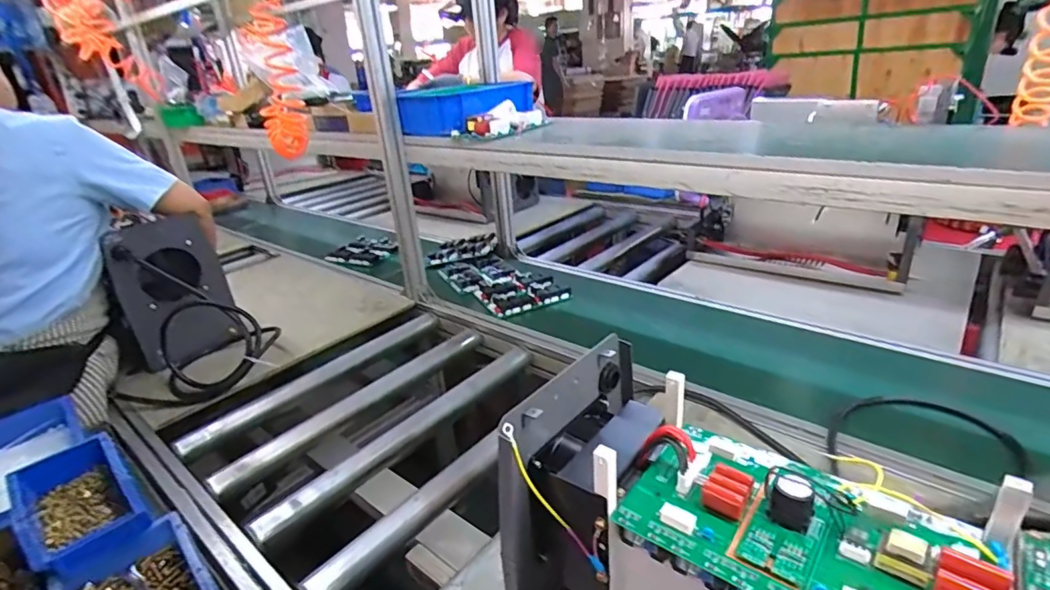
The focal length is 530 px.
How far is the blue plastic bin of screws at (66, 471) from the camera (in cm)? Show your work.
Edges: (16, 540), (137, 485)
Physical size: about 15.2 cm
Size in pixels = sqrt((137 - 16)^2 + (540 - 485)^2) = 133 px
Depth = focal length * physical size / size in pixels = 530 * 15.2 / 133 = 60.6 cm
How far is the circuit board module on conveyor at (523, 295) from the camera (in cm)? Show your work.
Edges: (487, 310), (568, 287)
Physical size: about 20.6 cm
Size in pixels = sqrt((568 - 487)^2 + (310 - 287)^2) = 84 px
Depth = focal length * physical size / size in pixels = 530 * 20.6 / 84 = 130.0 cm
